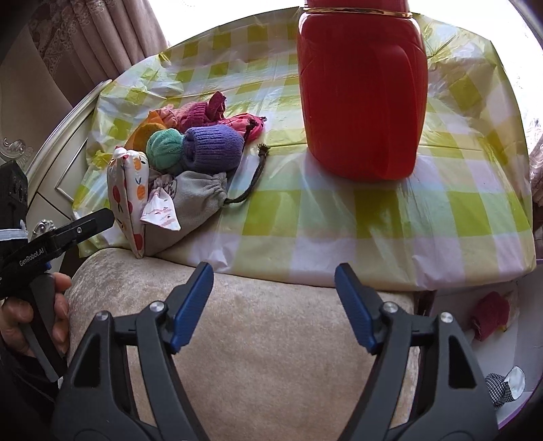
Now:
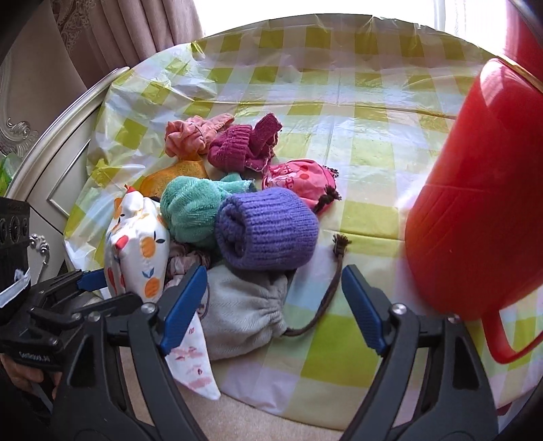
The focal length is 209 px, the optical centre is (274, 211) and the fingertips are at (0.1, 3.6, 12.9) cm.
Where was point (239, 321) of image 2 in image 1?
[193, 191]
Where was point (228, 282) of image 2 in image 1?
[187, 174]
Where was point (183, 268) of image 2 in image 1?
[162, 182]
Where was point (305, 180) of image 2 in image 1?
[239, 122]
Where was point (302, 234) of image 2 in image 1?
[228, 140]
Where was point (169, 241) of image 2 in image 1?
[149, 167]
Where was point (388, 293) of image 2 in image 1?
[298, 172]
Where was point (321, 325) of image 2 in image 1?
[252, 197]
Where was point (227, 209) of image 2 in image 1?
[185, 136]
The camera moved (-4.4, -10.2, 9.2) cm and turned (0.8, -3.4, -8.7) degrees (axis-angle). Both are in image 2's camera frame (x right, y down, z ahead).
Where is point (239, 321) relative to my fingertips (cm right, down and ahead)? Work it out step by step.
In image 1: (193, 191)
Lens distortion: too large to triangulate
Depth by eye ≈ 12.2 cm
Right of the camera ≈ -2.3 cm
Down from the camera ≈ 7.3 cm
Offset = (right, down, depth) − fingertips = (-2.3, 7.3, 12.2) − (0.1, 3.6, 12.9) = (-2.4, 3.7, -0.7) cm
Is that point where the fingertips would close? no
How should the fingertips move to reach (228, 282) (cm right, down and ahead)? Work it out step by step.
In image 1: (187, 174)
Lens distortion: too large to triangulate
Depth by eye ≈ 13.6 cm
Right of the camera ≈ -3.2 cm
Down from the camera ≈ 4.9 cm
Offset = (right, down, depth) − fingertips = (-3.2, 4.9, 13.6) − (0.1, 3.6, 12.9) = (-3.3, 1.3, 0.7) cm
Is that point where the fingertips would close? maybe
